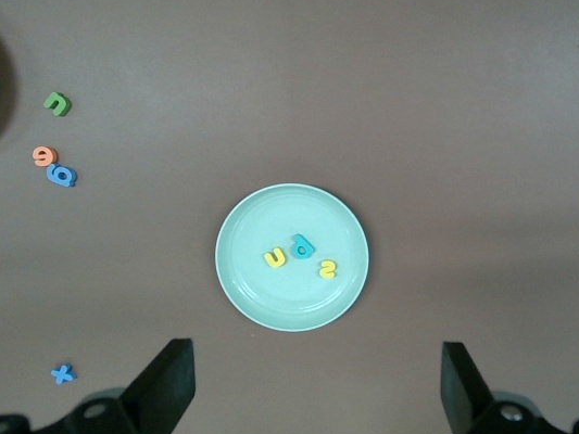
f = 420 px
Sideways distance, fingertips to the blue plate at (294, 296), in m?

Left by 0.060m

What advance is still needed to bring the fingertips level with the blue plate at (294, 296), in m?

~0.399m

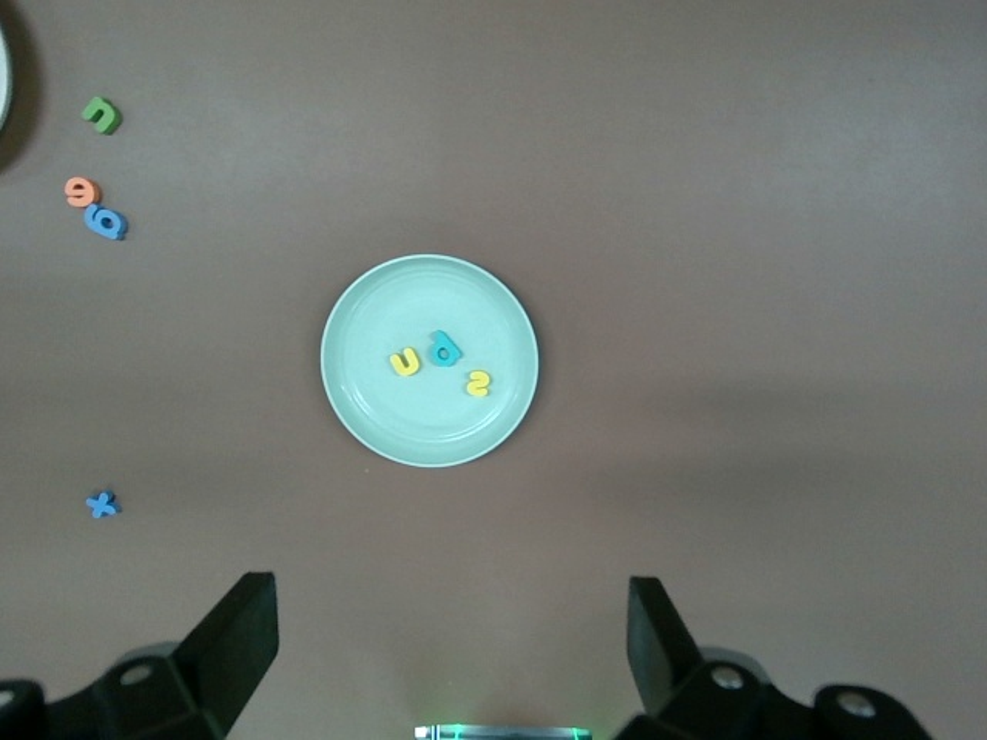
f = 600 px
Sideways distance, fingertips to the blue plate at (423, 420), in m?

Left by 0.057m

What advance is still needed to bring the fingertips level with the blue plate at (423, 420), in m?

~0.412m

